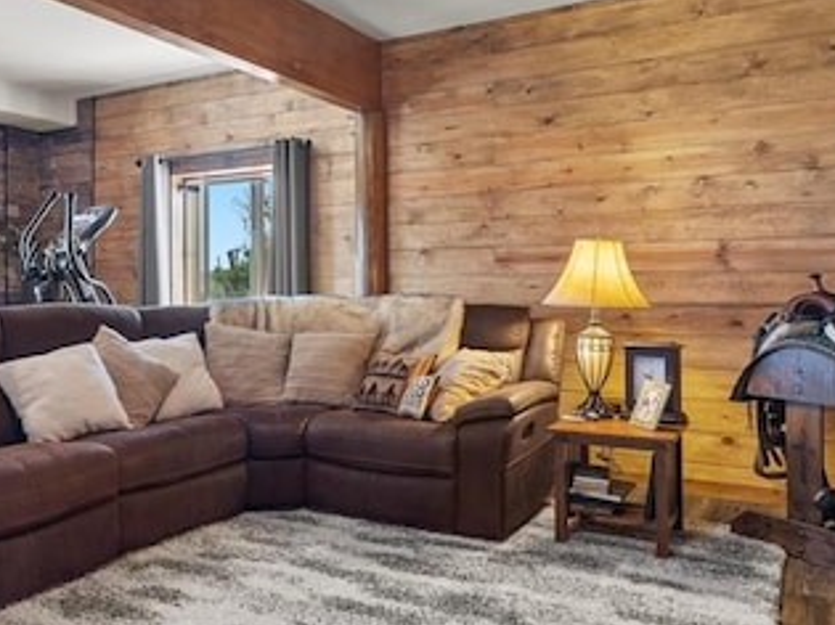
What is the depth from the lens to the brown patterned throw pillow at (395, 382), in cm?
360.7
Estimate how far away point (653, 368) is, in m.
3.281
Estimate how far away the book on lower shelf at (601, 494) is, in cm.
311.7
